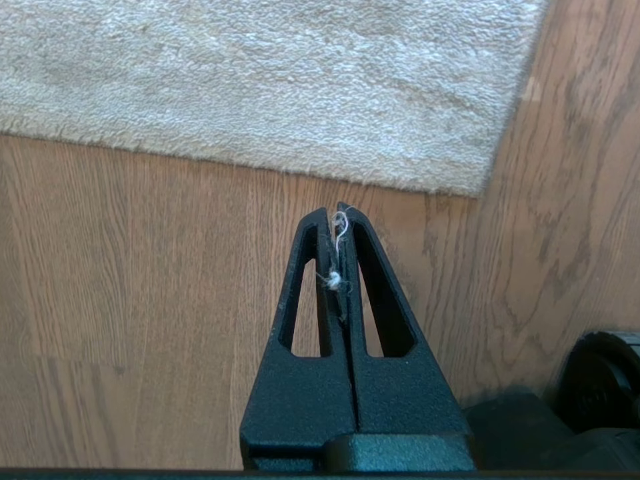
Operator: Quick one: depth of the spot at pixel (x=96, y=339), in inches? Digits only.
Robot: 20.3
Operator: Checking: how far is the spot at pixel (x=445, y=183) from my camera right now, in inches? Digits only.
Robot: 16.9
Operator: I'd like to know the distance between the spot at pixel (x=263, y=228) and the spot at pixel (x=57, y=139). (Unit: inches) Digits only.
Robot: 8.9
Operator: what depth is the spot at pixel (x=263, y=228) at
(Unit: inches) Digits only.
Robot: 18.2
